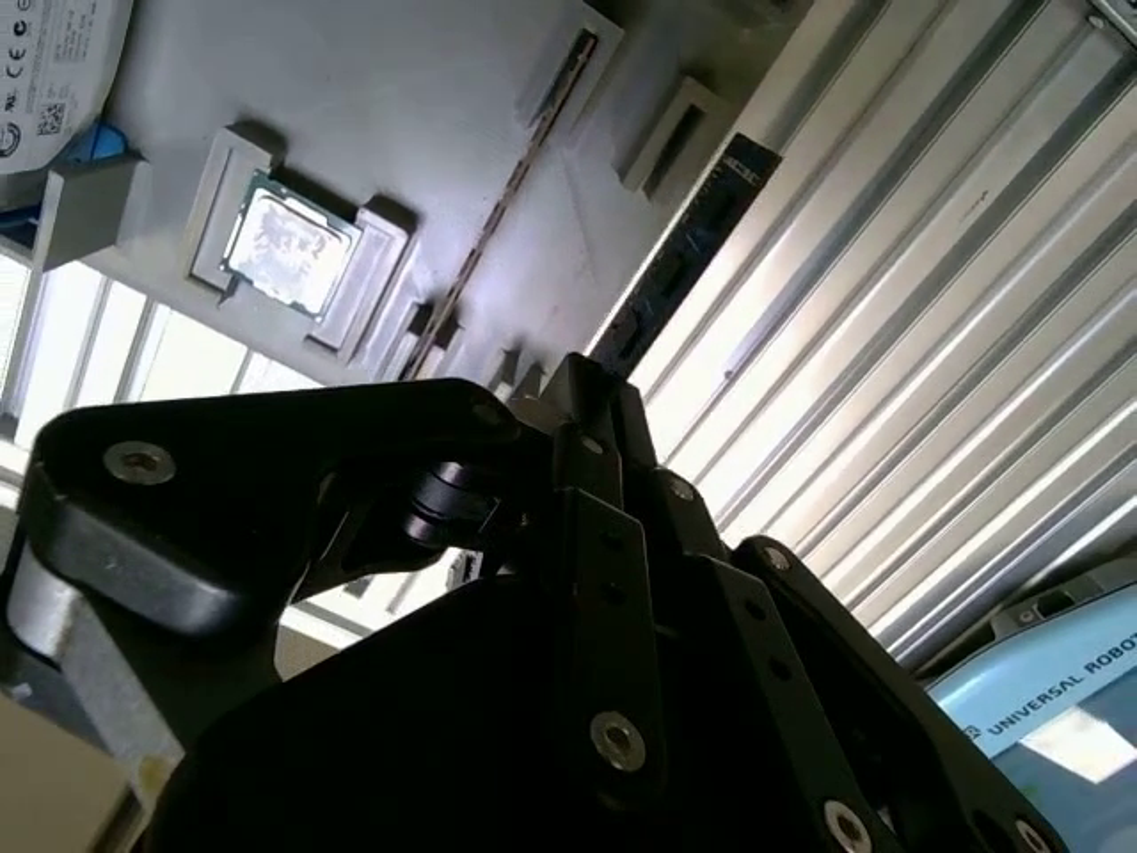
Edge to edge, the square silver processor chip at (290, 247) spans 4 cm.
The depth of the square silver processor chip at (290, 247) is 23 cm.
